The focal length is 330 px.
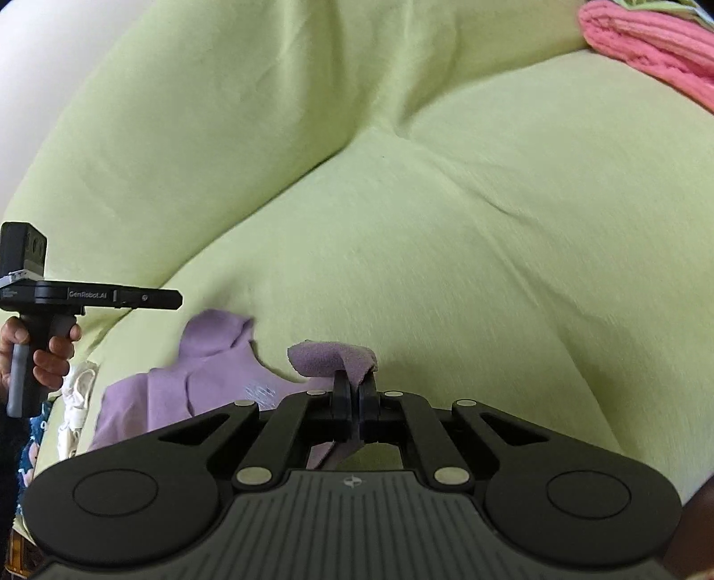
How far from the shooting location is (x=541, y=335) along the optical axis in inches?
6.95

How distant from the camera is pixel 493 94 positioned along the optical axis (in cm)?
36.4

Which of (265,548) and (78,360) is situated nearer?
(265,548)

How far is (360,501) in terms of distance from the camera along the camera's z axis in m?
0.051

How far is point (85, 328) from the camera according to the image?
0.643 meters

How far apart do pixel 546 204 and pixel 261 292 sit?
0.972ft

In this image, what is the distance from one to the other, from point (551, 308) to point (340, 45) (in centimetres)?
49.3

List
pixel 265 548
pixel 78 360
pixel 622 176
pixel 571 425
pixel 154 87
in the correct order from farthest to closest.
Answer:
pixel 78 360 → pixel 154 87 → pixel 622 176 → pixel 571 425 → pixel 265 548

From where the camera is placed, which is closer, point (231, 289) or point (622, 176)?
point (622, 176)

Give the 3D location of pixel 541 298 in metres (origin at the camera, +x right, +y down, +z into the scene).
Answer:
(0.117, -0.005, 0.192)

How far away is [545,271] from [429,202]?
0.453 feet

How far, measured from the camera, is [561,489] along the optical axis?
1.88 inches

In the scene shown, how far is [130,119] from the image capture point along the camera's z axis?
39.8cm

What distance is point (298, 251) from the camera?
365 millimetres

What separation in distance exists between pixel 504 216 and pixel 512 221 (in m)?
0.010

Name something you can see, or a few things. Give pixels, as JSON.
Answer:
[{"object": "lilac garment", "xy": [214, 379]}]

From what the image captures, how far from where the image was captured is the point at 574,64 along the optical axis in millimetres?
318

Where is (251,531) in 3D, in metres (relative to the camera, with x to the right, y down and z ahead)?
(-0.017, 0.036, 0.041)
